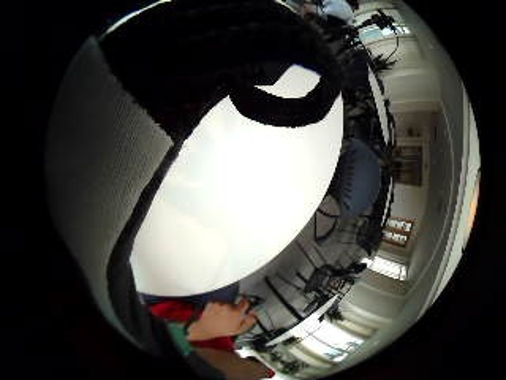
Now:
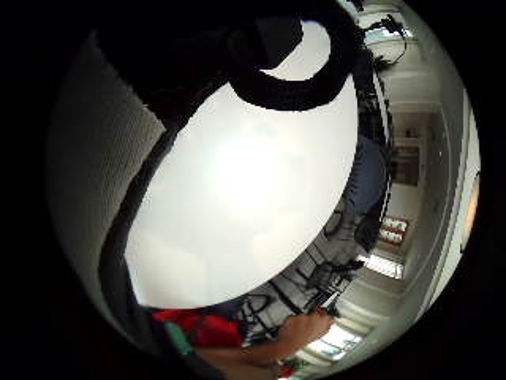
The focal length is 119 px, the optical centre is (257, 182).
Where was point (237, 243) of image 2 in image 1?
[195, 248]
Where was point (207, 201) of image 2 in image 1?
[167, 216]
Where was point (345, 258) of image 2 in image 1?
[348, 261]
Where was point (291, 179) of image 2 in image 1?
[240, 197]
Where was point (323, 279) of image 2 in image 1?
[323, 282]
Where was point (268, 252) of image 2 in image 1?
[225, 258]
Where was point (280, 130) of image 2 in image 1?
[224, 154]
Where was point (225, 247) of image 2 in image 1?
[185, 251]
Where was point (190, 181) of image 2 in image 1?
[154, 201]
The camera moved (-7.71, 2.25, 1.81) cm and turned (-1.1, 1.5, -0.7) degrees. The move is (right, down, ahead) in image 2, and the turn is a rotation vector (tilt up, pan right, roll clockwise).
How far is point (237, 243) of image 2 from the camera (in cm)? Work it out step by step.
Same point in image 1: (195, 248)
Lens distortion: too large to triangulate
Depth by eye ~ 13.7 cm
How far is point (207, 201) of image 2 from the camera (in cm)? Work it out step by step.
Same point in image 1: (167, 216)
Lens distortion: too large to triangulate
Depth by eye ~ 11.5 cm
